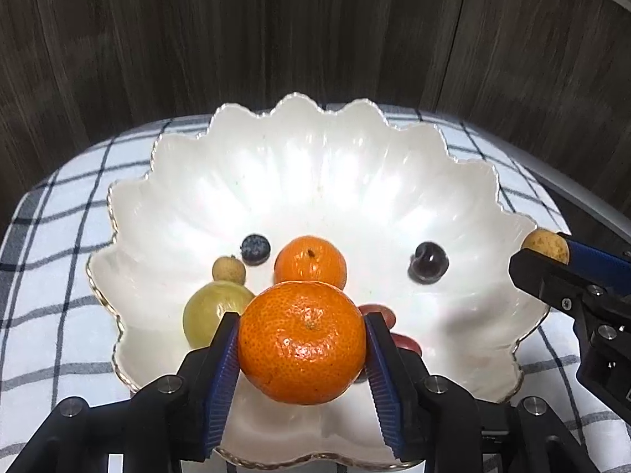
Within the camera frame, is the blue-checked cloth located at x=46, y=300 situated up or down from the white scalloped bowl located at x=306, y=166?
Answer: down
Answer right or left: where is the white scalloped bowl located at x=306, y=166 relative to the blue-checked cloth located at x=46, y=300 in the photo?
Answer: right
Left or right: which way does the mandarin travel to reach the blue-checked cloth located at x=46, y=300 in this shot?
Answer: left
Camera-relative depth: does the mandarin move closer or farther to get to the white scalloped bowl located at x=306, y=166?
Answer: farther
